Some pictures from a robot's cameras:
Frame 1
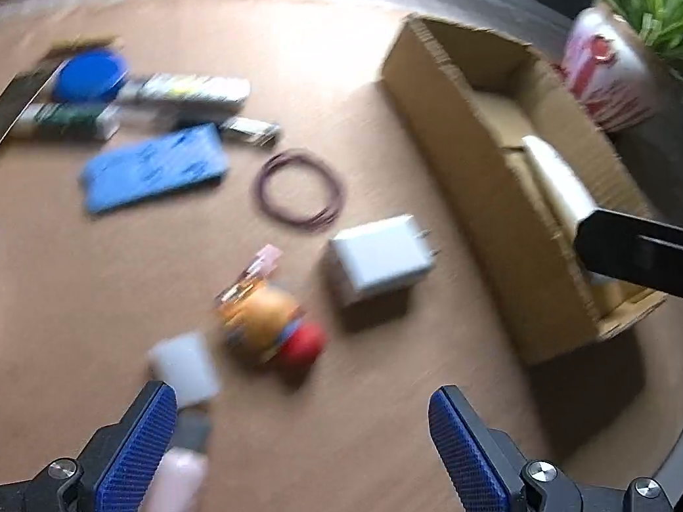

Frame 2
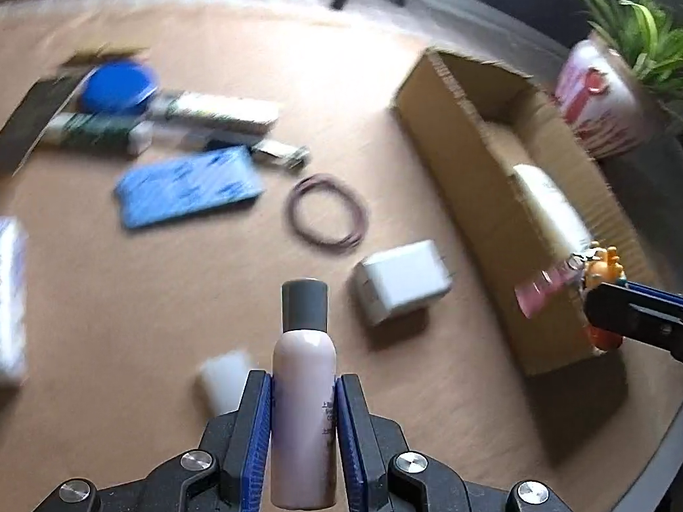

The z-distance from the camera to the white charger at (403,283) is 0.219 meters.
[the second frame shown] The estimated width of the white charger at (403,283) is 0.038 meters.
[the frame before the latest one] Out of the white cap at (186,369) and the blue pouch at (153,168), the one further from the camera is the blue pouch.
